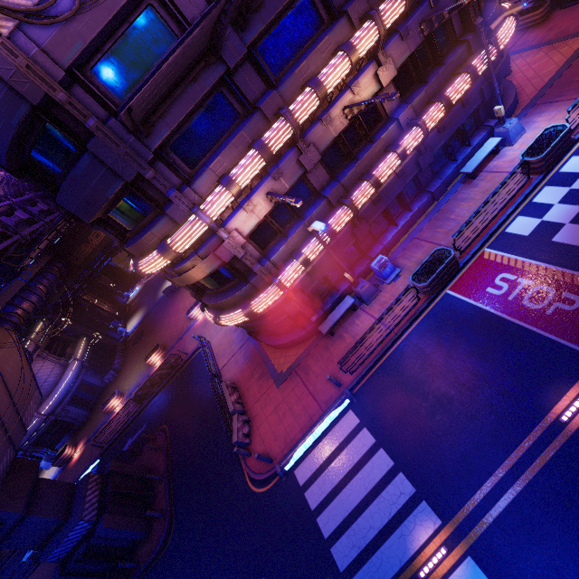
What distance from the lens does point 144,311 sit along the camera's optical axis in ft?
136

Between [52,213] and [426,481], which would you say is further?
[52,213]

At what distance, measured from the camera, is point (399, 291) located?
580 inches

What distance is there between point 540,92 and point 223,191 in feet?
62.6

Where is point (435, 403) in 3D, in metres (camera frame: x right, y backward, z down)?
(5.51, -10.92, 4.32)

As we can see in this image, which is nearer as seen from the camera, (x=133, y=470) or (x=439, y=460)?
(x=439, y=460)

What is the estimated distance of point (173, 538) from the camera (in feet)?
49.7

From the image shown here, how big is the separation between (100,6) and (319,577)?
19644mm

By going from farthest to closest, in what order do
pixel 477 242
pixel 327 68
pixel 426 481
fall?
pixel 477 242 > pixel 327 68 > pixel 426 481

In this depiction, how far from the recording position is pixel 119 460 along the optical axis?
23.0 meters

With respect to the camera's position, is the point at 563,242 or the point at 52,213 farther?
the point at 52,213

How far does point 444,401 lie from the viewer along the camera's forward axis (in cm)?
1078

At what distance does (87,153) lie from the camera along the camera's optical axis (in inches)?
380

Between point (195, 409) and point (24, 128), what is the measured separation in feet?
57.9

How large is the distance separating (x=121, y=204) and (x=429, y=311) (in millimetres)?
13969

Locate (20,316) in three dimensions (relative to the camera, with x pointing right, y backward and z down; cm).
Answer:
(-1936, -2083, 192)

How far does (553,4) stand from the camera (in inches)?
824

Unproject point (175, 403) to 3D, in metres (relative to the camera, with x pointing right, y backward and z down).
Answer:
(-8.94, -22.61, 8.87)

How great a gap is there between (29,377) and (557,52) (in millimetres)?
37313

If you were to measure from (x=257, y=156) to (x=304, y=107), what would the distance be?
2.63 meters

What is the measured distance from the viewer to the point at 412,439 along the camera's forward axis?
1075 centimetres

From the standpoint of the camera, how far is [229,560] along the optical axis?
41.2 ft

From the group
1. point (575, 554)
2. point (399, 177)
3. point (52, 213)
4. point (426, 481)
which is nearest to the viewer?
point (575, 554)
